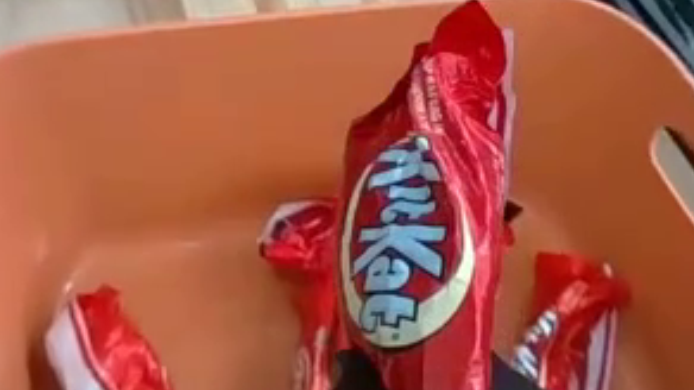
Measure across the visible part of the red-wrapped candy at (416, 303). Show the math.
Physical size ≈ 1.8 cm
Edge pixels: (342, 300), (492, 308)
Size in pixels = √((492 − 342)² + (308 − 300)²) = 150 px
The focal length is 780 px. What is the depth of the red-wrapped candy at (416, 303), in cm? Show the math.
Depth = focal length × physical size ÷ size in pixels = 780 × 1.8 ÷ 150 = 9.4 cm
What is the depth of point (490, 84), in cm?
11.1
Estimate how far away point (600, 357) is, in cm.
23.8
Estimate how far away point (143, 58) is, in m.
0.210
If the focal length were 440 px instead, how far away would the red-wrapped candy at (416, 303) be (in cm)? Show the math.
Depth = focal length × physical size ÷ size in pixels = 440 × 1.8 ÷ 150 = 5.3 cm
